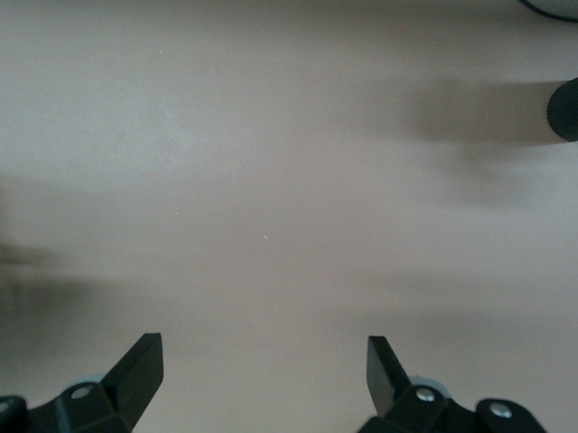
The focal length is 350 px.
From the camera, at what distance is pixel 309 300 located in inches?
22.80

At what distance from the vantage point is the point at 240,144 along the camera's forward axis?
0.559 m

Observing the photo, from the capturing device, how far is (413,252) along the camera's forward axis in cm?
57.0

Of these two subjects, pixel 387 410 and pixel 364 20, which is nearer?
pixel 387 410

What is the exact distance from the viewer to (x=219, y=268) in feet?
1.891

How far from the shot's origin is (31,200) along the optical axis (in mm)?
571

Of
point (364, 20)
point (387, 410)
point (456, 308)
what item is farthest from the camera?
point (456, 308)

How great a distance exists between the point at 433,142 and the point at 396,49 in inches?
6.17

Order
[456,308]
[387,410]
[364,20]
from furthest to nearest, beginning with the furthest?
[456,308] → [364,20] → [387,410]

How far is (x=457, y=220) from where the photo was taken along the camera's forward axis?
56.4 cm

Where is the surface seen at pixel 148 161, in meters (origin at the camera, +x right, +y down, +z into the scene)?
(-0.231, -0.092, 0.563)

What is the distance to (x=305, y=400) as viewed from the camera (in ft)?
1.949

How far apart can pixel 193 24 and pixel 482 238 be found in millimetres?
575

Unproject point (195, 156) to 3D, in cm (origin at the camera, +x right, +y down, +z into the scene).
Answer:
(-15.4, -9.9, 56.1)

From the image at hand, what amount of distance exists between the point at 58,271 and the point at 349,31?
61.6 cm

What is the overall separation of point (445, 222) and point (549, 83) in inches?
10.60

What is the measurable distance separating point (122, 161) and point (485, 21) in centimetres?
61.5

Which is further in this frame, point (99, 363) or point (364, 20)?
point (99, 363)

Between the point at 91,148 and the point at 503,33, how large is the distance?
67.7cm

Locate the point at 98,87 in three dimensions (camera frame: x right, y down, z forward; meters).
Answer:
(-0.308, -0.208, 0.554)

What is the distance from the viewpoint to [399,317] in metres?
0.579

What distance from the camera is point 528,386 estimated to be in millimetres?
586

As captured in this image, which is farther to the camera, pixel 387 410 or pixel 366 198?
pixel 366 198
